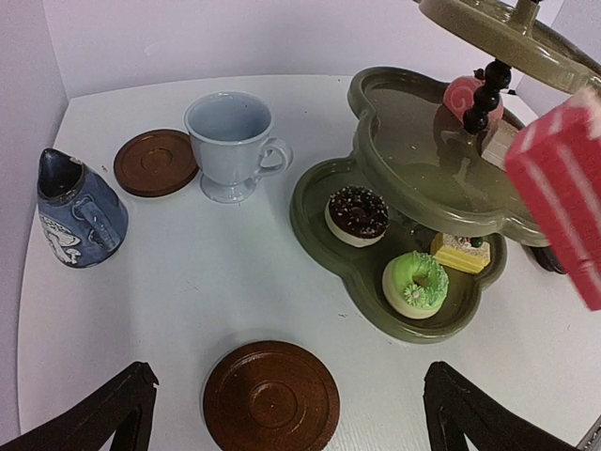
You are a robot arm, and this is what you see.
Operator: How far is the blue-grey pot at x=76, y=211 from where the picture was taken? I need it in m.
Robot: 0.233 metres
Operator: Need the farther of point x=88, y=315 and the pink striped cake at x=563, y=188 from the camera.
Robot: Point x=88, y=315
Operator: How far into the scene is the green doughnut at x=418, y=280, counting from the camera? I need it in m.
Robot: 0.295 metres
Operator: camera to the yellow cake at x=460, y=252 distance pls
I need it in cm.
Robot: 31.1 centimetres
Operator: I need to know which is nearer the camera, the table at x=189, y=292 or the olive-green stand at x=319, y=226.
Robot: The table
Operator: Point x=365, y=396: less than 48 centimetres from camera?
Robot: Yes
